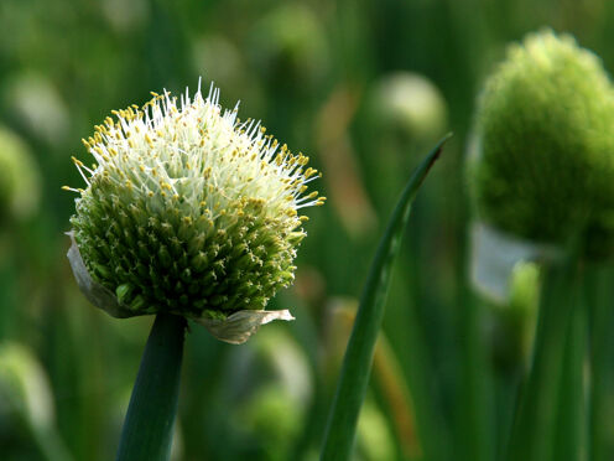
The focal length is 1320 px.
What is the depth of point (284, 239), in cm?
28.9
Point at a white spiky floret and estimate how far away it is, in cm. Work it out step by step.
Pixel: (190, 208)
Endpoints: (81, 174), (301, 238)
Size in the image = √((301 − 81)² + (238 − 174)²) = 229 px
Physical size ≈ 4.9 cm
Distance = focal length × physical size ÷ size in the image = 1320 × 4.9 ÷ 229 = 28.2 cm
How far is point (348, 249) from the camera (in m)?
0.584
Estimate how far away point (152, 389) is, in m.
0.274
